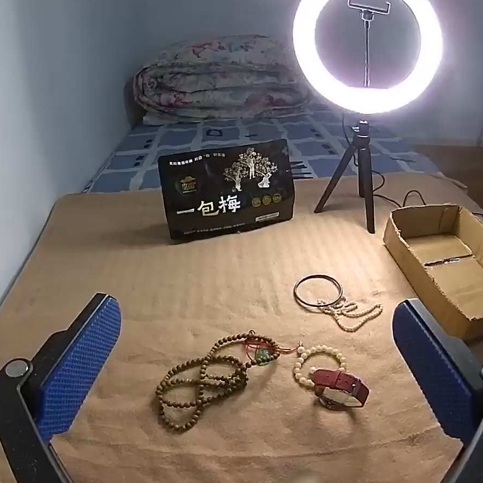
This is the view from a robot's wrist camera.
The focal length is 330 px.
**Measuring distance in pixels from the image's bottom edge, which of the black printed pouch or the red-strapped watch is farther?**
the black printed pouch

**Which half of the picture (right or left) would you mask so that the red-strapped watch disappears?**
right

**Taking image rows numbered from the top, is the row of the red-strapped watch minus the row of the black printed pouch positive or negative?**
positive

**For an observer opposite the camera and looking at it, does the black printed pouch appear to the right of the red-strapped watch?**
yes

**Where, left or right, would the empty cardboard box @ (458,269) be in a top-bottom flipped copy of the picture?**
right

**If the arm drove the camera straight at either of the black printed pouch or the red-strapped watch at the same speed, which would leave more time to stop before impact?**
the black printed pouch

